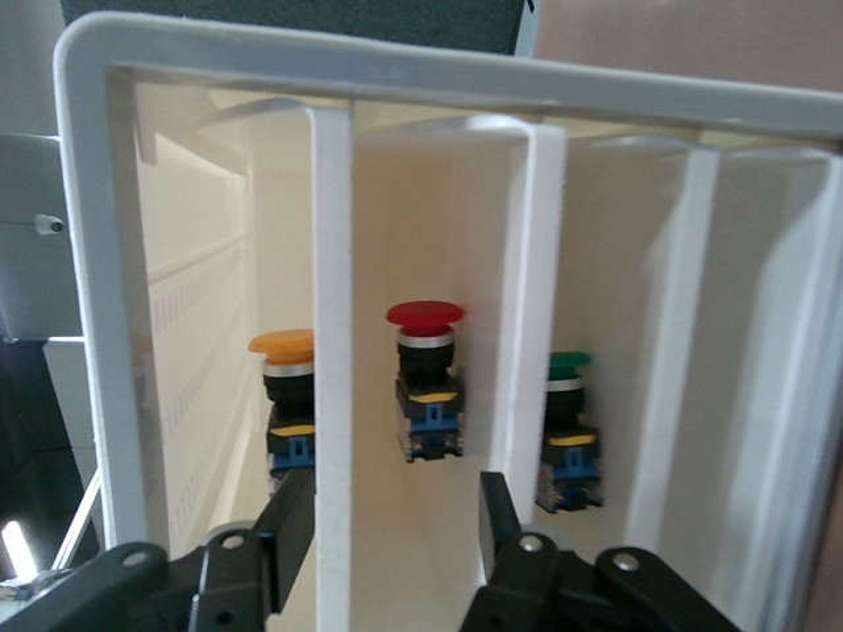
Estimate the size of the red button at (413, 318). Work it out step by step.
Physical size ~ 3.6 cm
Edges: (387, 318), (460, 318)
Size in pixels = 460 - 387 = 73 px
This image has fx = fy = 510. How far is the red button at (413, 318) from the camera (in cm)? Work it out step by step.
Depth = focal length * physical size / size in pixels = 510 * 3.6 / 73 = 25.2 cm
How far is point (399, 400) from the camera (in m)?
0.266
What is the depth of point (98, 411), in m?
0.150
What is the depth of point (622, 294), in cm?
23.7
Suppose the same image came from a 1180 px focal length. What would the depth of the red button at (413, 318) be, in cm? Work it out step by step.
Depth = focal length * physical size / size in pixels = 1180 * 3.6 / 73 = 58.2 cm
